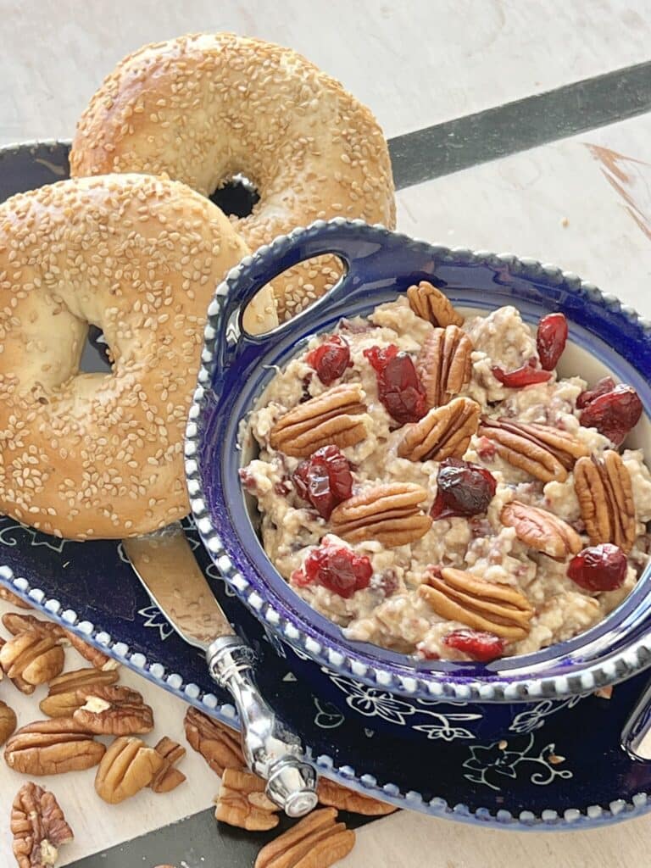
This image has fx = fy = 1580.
Seen from the camera, the sesame seed bagel near x=245, y=135 lies at a depth of 52.3cm.
Straight-line distance, the dried cranberry near x=397, y=384 to the pecan half near x=477, y=603: 7.0cm.
The real width of the dried cranberry near x=397, y=384 is roughly 1.2cm.
The scene depth at the butter knife near x=224, y=662 is 44.5cm.
The object referred to as the blue bowl handle near x=271, y=269 is roughly 5.9cm long.
Taking its longest dimension, the dried cranberry near x=397, y=384 measures about 2.3cm.
The real-world length of the sesame seed bagel near x=245, y=135 comes to approximately 10.3cm.
Measured point to point, the blue bowl handle near x=271, y=269 and the sesame seed bagel near x=245, y=135 are 9.5cm apart.
